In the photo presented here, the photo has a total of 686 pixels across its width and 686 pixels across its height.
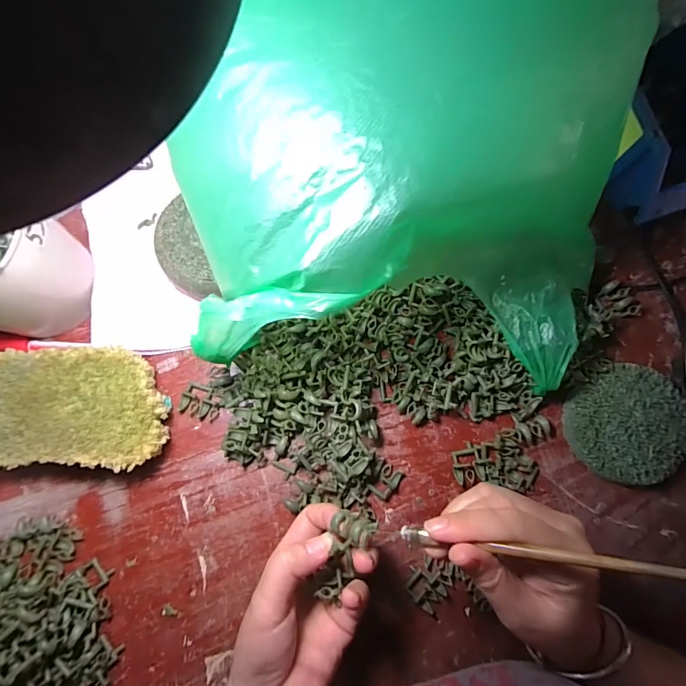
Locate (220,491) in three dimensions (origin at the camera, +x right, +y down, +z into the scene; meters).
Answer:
(-0.106, 0.128, 0.349)

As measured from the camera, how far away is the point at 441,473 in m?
0.358

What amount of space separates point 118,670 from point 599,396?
17.96 inches

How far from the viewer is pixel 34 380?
0.322m

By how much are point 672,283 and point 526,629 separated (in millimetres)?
371

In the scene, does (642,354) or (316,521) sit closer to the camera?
(316,521)

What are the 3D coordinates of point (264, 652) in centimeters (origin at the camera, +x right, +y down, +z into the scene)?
(-4.7, 18.7, 24.0)

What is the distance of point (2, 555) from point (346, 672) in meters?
0.290

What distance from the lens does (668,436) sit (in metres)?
0.351

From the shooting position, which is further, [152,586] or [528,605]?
[152,586]

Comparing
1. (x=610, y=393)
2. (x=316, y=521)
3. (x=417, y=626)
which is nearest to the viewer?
(x=316, y=521)

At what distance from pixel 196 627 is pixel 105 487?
138 millimetres

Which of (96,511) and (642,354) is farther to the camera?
(642,354)

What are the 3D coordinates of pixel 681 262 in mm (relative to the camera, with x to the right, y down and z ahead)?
(346, -82, 422)

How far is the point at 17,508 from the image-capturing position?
341 mm

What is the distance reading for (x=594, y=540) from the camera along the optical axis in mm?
353

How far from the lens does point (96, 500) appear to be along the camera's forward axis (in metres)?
0.344

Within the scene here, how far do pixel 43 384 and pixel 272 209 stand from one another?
0.243 meters

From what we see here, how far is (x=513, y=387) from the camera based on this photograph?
370mm

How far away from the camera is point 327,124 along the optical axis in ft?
0.682

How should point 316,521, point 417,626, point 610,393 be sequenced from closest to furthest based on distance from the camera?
point 316,521 → point 417,626 → point 610,393

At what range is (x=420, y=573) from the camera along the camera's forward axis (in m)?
0.333

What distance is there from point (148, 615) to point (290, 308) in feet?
0.940
